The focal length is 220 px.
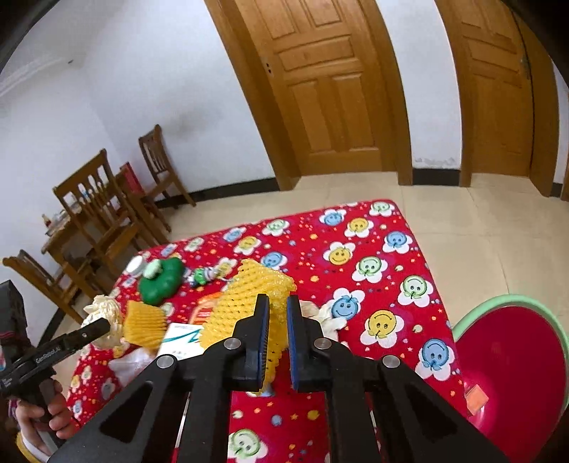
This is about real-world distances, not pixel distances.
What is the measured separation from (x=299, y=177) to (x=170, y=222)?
1314mm

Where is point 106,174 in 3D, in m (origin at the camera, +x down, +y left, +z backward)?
(-0.407, 1.017, -0.947)

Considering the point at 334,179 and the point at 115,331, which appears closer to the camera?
the point at 115,331

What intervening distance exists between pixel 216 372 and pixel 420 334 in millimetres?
172

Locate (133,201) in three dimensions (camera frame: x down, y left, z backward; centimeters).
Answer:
(-29.9, 103.4, -128.4)

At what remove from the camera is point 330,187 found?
1.496 metres

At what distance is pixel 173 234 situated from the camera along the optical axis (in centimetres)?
178.5

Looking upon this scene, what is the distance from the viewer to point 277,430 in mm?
130

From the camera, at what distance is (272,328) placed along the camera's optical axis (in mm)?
120

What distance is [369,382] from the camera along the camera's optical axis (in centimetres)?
5.9

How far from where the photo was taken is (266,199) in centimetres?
167.1

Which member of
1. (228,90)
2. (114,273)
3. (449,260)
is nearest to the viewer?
(449,260)

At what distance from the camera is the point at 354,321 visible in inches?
7.35

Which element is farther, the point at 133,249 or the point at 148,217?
the point at 133,249

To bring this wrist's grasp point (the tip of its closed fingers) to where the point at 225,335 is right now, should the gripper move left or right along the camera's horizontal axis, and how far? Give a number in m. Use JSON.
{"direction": "left", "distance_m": 0.035}

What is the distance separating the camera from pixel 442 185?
3.659ft

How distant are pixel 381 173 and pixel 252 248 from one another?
1.462m

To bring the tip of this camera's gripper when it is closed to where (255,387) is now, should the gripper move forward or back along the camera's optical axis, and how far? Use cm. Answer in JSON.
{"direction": "back", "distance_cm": 6.7}

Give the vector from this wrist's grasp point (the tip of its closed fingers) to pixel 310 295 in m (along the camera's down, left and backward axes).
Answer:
(0.018, -0.031, -0.098)

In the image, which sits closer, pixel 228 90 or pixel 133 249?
pixel 228 90

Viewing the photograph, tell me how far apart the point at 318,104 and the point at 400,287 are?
4.881 feet

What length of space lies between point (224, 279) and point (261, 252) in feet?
0.207

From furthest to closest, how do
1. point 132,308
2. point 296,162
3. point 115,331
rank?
point 296,162 → point 132,308 → point 115,331

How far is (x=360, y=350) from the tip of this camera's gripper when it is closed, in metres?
0.092

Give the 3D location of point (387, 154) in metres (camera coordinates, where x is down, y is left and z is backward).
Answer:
(-0.628, -0.754, -1.326)

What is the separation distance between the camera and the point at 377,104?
3.664 ft

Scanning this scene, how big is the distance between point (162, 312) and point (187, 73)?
1.707 meters
